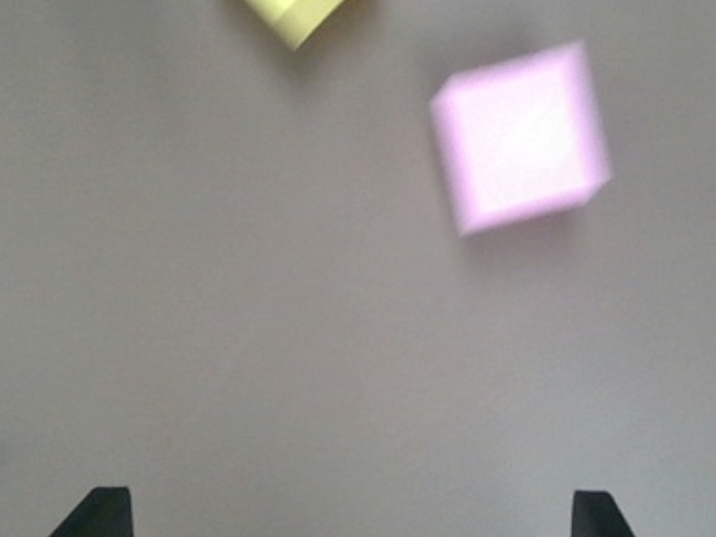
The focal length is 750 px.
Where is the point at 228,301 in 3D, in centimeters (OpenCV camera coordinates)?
(-6.9, 1.7, 40.5)

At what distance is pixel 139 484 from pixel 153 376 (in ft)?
0.20

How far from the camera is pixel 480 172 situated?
1.071ft

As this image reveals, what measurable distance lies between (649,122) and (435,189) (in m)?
0.12

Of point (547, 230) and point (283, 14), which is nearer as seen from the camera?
point (283, 14)

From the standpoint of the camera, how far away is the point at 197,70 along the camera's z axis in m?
0.39

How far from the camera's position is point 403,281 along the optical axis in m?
0.39

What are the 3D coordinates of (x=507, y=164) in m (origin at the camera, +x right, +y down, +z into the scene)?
(0.066, -0.046, 0.325)

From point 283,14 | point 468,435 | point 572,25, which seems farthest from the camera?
point 468,435

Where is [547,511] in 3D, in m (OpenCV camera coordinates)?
(0.102, 0.131, 0.399)

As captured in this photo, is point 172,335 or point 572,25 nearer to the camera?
point 572,25

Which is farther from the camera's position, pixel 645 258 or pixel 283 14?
pixel 645 258

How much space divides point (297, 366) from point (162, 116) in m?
0.15

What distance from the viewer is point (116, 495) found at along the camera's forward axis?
0.15m

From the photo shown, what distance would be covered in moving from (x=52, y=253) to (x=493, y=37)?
261 mm

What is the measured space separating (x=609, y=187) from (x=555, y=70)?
87mm

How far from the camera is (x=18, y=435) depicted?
424mm

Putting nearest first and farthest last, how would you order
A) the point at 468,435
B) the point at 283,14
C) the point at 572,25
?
the point at 283,14
the point at 572,25
the point at 468,435

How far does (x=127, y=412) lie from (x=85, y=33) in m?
0.20

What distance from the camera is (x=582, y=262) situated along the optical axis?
1.260ft

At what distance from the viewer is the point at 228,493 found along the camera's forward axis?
416 millimetres

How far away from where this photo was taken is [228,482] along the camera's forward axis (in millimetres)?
415

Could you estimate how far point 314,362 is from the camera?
1.324 feet
